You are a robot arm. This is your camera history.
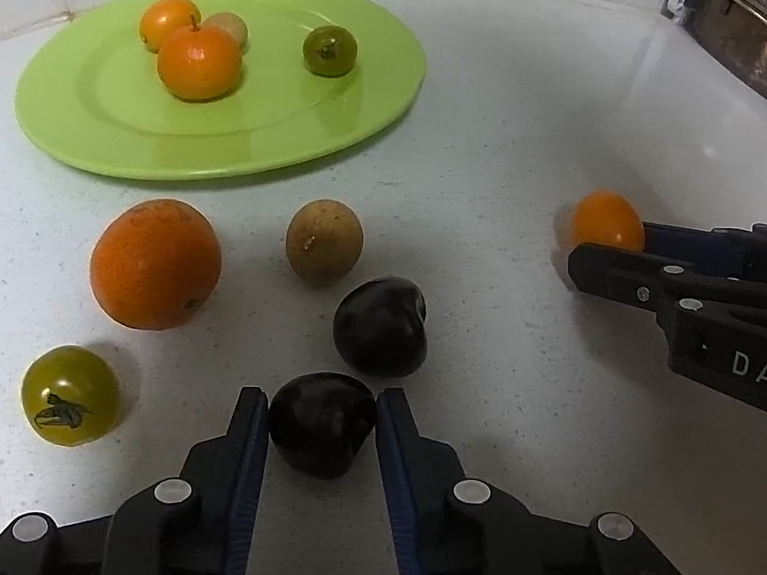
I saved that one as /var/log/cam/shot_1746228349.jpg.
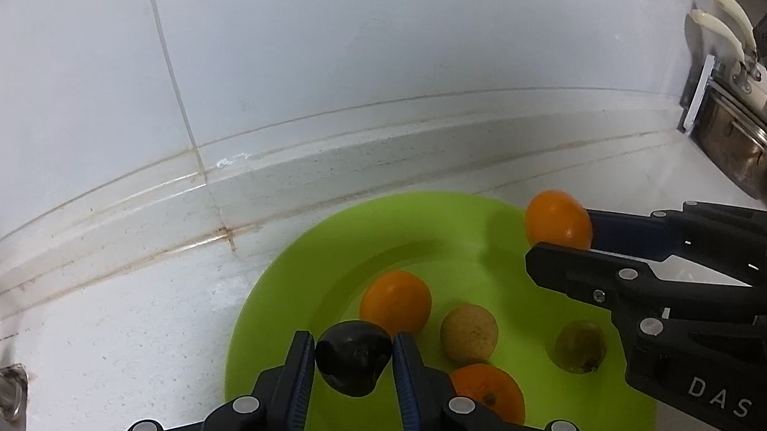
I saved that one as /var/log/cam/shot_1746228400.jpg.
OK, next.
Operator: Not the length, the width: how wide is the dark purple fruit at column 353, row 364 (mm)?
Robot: 26 millimeters
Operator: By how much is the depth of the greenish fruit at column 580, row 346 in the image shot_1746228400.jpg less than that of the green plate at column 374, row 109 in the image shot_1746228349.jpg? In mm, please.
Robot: 71 millimeters
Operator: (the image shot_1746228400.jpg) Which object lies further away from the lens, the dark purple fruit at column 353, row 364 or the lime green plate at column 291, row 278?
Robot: the lime green plate
